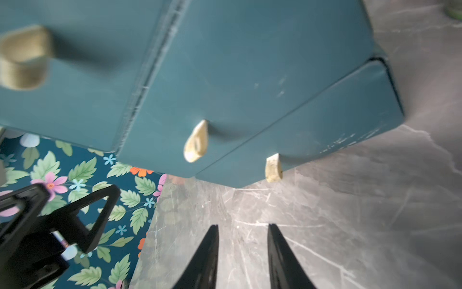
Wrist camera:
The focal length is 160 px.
1. Sideways, where's the bottom drawer near (x=325, y=119) compared to the fingertips?
Options: right 5.9 centimetres | left 5.9 centimetres
right 5.9 centimetres
2. How far forward of the tool tip is the bottom drawer near (x=325, y=119), along the tool axis?
Options: 2.1 centimetres | 3.9 centimetres | 7.5 centimetres | 14.5 centimetres
3.9 centimetres
3. Looking through the wrist camera, do I go up or down to face the bottom drawer near (x=325, y=119) head-on?
Options: up | down
up
